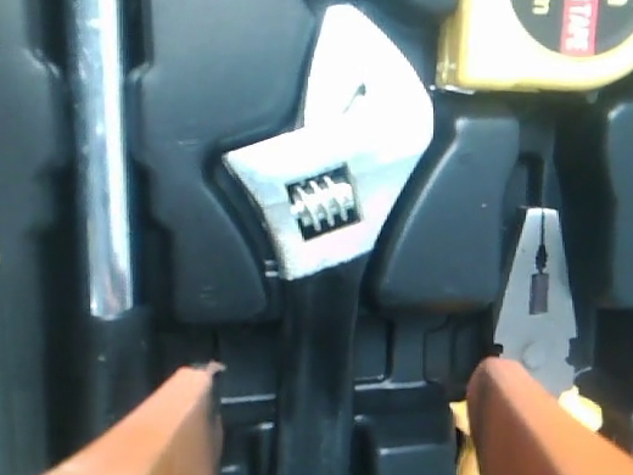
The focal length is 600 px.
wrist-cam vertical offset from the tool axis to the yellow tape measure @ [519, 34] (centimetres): 6.9 up
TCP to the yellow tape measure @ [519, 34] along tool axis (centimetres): 5.0
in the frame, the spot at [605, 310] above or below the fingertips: above
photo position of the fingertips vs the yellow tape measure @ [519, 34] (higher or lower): lower
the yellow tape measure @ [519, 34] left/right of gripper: right
